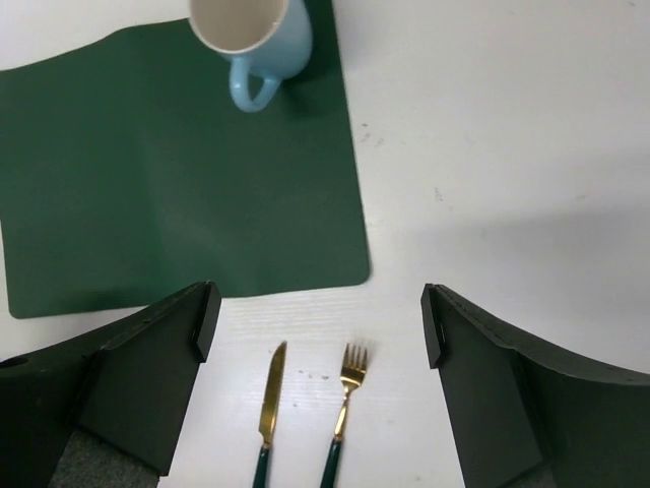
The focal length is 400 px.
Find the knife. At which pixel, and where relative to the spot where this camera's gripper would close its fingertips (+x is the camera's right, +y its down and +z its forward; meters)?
(270,402), offset (-0.061, 0.151, 0.272)

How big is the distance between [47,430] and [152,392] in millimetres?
38

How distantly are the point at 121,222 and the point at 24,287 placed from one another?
164mm

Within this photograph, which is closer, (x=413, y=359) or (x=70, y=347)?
(x=70, y=347)

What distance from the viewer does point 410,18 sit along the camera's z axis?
0.364 meters

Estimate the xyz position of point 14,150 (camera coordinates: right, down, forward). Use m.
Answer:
(-0.383, -0.108, 0.472)

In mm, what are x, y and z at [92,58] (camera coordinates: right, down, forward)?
(-268, -203, 437)

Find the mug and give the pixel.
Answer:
[248,37]

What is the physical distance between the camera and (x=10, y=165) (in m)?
0.475

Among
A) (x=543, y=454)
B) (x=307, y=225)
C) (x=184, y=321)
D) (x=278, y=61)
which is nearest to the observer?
(x=543, y=454)

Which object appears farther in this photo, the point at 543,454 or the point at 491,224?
the point at 491,224

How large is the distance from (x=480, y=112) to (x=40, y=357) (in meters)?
0.364

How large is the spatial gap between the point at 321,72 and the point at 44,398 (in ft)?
1.224

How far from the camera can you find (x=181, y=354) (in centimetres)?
12.1

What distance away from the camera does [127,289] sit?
450 millimetres

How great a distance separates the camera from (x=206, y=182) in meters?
0.419

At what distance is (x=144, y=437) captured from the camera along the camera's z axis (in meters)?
0.099

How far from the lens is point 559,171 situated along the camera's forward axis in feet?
1.132

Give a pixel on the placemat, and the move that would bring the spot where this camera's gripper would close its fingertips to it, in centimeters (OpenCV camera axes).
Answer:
[153,173], offset (-19.0, -9.3, 28.2)

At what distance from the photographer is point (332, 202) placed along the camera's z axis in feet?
1.285
